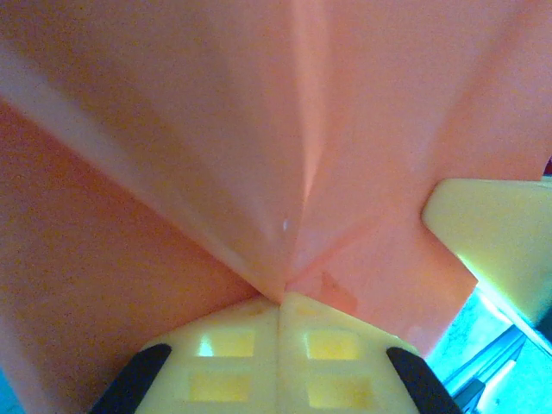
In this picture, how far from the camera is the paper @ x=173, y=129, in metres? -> The paper @ x=173, y=129 appears at a camera distance of 0.067 m.
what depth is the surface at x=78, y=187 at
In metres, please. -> The z-distance from the camera to the surface at x=78, y=187 is 0.060 m.
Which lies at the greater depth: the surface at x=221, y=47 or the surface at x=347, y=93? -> From the camera's viewpoint, the farther of the surface at x=221, y=47 and the surface at x=347, y=93 is the surface at x=347, y=93.
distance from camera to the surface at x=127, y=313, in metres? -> The estimated depth of the surface at x=127, y=313 from the camera is 0.071 m.
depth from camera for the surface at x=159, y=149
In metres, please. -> From where the picture was taken, the surface at x=159, y=149 is about 0.067 m away.
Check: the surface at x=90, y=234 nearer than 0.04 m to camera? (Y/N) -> N
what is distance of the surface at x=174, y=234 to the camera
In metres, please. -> Judging by eye, the surface at x=174, y=234 is 0.073 m from the camera.
